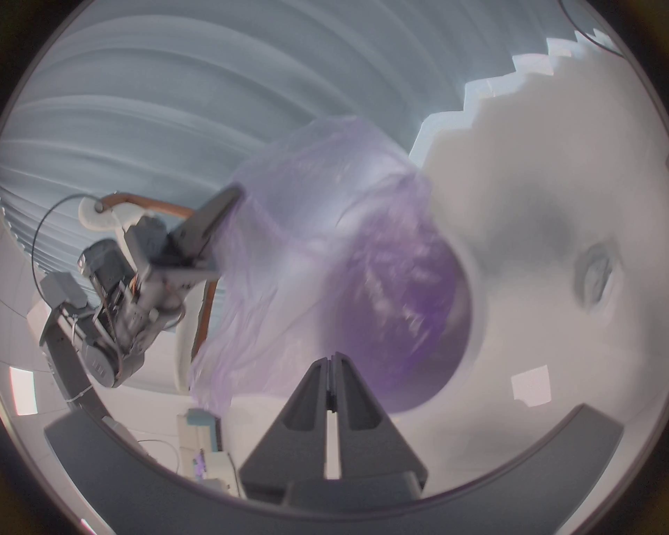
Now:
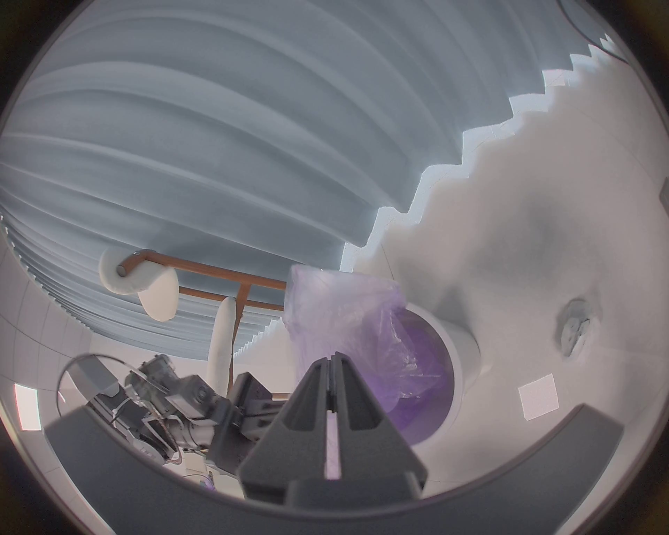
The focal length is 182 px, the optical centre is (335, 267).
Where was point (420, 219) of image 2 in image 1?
[420, 170]
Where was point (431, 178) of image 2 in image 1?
[432, 126]
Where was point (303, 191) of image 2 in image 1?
[294, 133]
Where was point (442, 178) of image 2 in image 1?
[444, 130]
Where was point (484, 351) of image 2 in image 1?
[496, 305]
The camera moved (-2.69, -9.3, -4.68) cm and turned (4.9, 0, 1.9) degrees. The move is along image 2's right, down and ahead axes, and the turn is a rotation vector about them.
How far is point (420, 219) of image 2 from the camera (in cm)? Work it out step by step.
Match in image 1: (420, 170)
Lens distortion: too large to triangulate
Estimated depth ≈ 50.1 cm
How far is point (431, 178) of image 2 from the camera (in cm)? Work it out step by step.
Match in image 1: (432, 126)
Lens distortion: too large to triangulate
Estimated depth ≈ 47.3 cm
